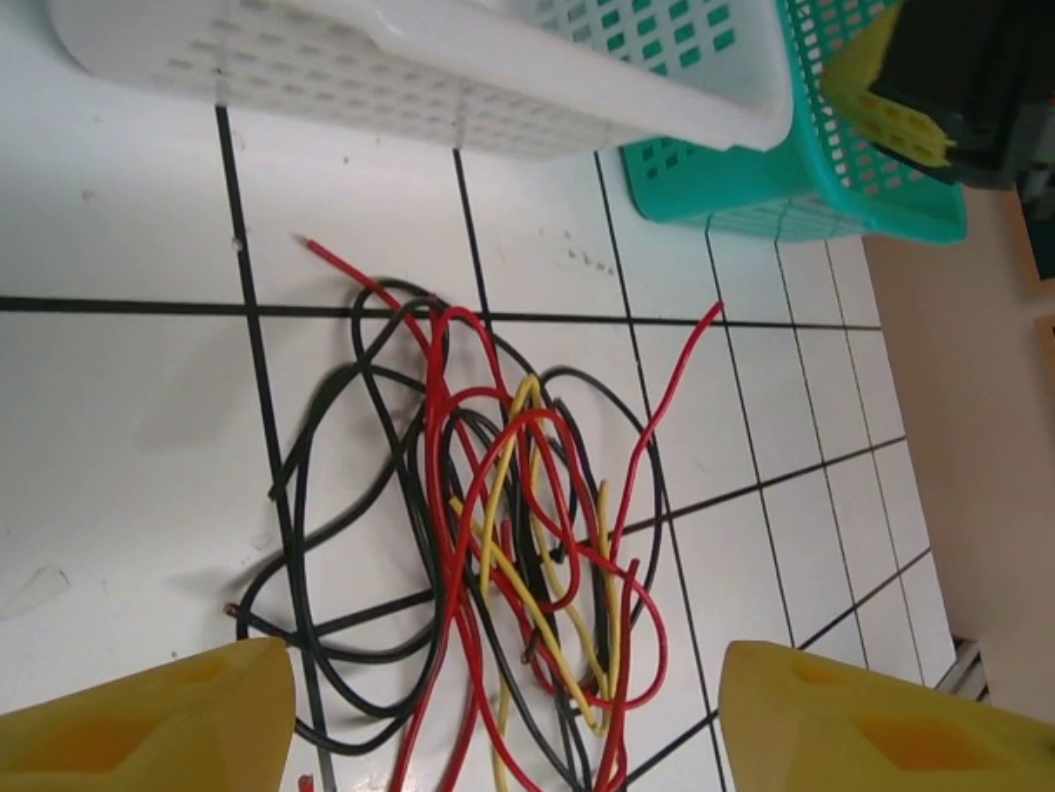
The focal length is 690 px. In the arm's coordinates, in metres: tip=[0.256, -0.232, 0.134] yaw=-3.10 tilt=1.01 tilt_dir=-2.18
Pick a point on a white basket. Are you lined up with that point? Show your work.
White basket: pixel (507, 77)
Going straight down, the gripper lands at: (176, 644)
Error right in the image: about 0.022 m
Error up in the image: about 0.127 m
Image right, in the arm's axes = (cos(yaw), sin(yaw)) = (cos(-3.10), sin(-3.10)) = (-0.999, -0.042)
Image up, in the arm's axes = (-sin(yaw), cos(yaw)) = (0.042, -0.999)
Move = error right * image right + error up * image up = 0.022 * (-0.999, -0.042) + 0.127 * (0.042, -0.999) = (-0.017, -0.128) m
Target = tip + move = (0.256, -0.232) + (-0.017, -0.128) = (0.239, -0.360) m
Distance to move = sqrt((-0.017)^2 + (-0.128)^2) = 0.129 m
Lined up (within 0.02 m)? 0.129 >= 0.02, so no
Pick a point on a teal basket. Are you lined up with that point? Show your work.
Teal basket: pixel (824, 183)
Going straight down, the gripper lands at: (176, 644)
Error right in the image: about 0.187 m
Error up in the image: about 0.171 m
Image right, in the arm's axes = (cos(yaw), sin(yaw)) = (cos(-3.10), sin(-3.10)) = (-0.999, -0.042)
Image up, in the arm's axes = (-sin(yaw), cos(yaw)) = (0.042, -0.999)
Move = error right * image right + error up * image up = 0.187 * (-0.999, -0.042) + 0.171 * (0.042, -0.999) = (-0.180, -0.179) m
Target = tip + move = (0.256, -0.232) + (-0.180, -0.179) = (0.076, -0.411) m
Distance to move = sqrt((-0.180)^2 + (-0.179)^2) = 0.254 m
Lined up (within 0.02 m)? 0.254 >= 0.02, so no
